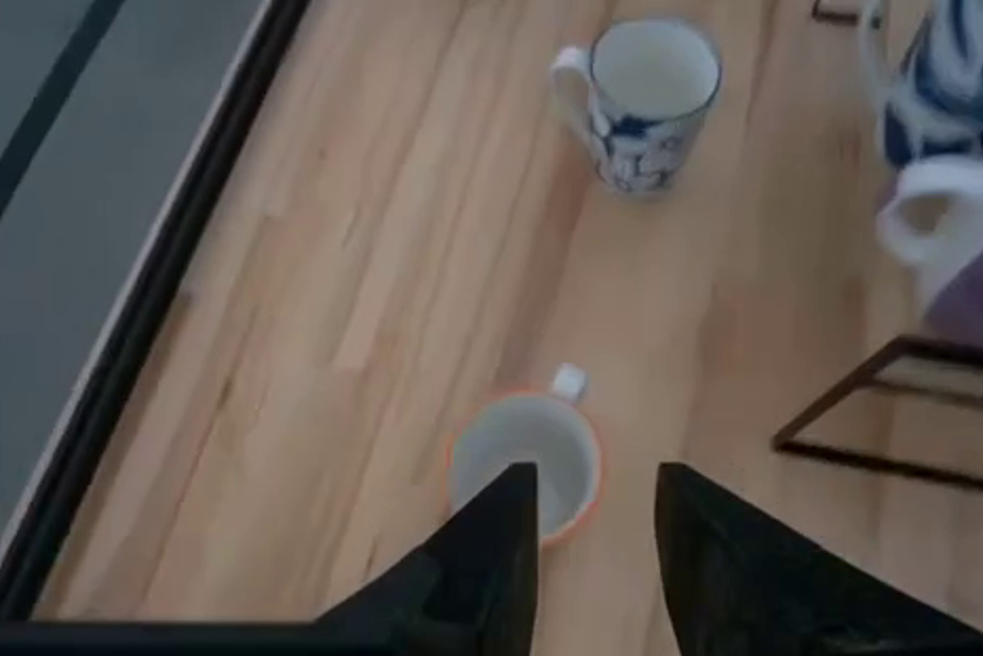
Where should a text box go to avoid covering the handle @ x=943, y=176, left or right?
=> left
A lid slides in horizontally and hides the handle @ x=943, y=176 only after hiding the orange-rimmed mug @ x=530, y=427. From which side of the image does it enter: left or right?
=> left
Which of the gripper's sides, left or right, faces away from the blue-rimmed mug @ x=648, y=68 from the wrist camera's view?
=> left
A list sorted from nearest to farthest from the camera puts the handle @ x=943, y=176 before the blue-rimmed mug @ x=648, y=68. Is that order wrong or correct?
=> correct
